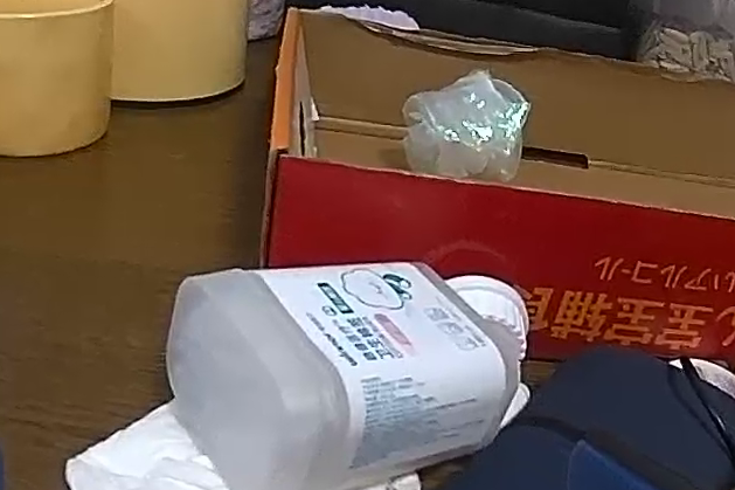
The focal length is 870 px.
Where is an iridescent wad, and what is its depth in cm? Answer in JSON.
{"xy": [464, 119], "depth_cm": 42.1}
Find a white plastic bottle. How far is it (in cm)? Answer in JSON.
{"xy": [347, 385], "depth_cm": 21.2}
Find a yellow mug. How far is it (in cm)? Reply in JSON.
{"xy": [25, 68], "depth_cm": 41.4}
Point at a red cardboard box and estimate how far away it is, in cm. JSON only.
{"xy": [638, 255], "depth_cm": 29.3}
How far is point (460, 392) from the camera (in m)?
0.23
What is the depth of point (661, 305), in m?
0.30
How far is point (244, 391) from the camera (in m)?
0.21
